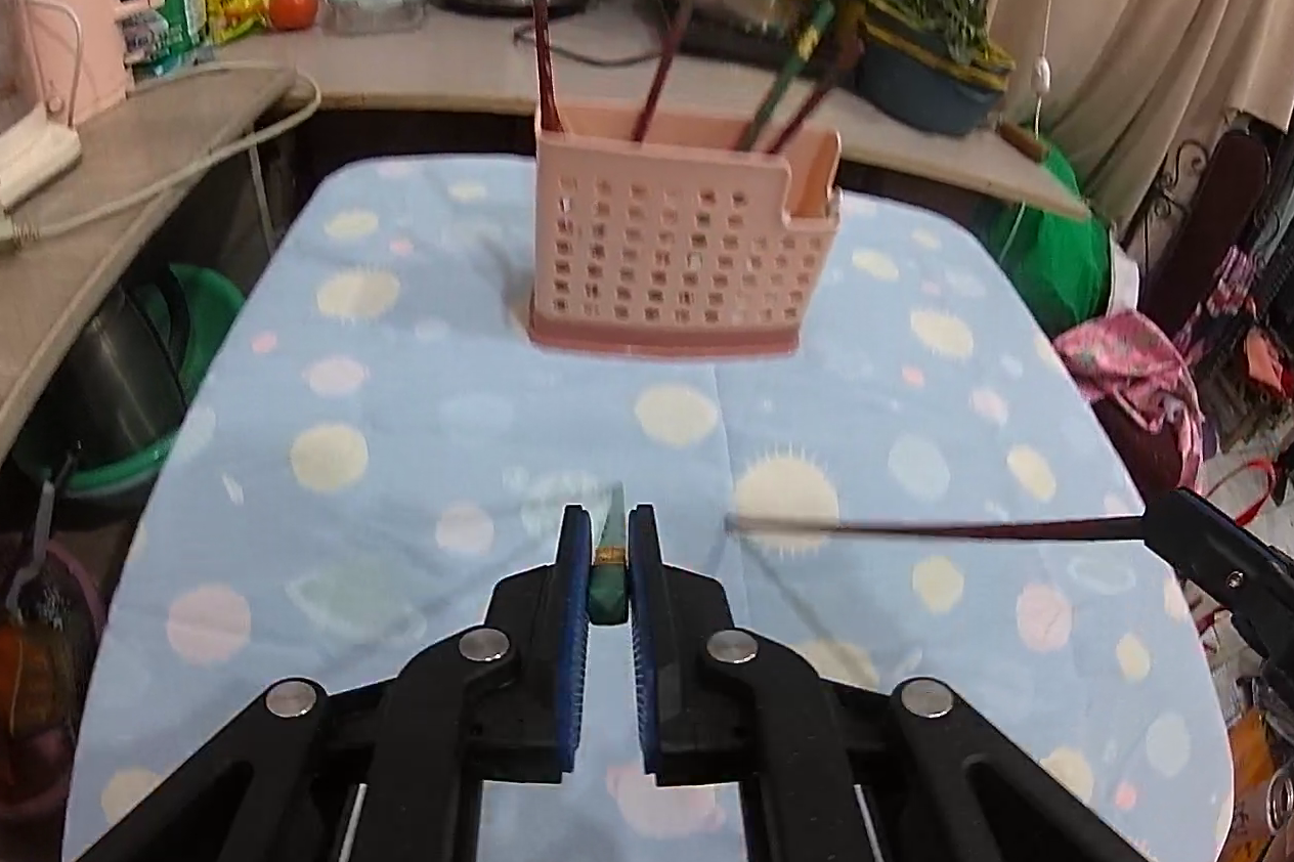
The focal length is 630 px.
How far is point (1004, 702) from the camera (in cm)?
25.0
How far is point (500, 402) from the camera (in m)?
0.368
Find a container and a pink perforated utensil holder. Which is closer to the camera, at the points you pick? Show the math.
Container: pixel (371, 1), depth ≈ 68.8 cm
Pink perforated utensil holder: pixel (678, 246), depth ≈ 35.4 cm
Comparison: 35.4 < 68.8
Answer: pink perforated utensil holder
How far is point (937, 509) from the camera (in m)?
0.339
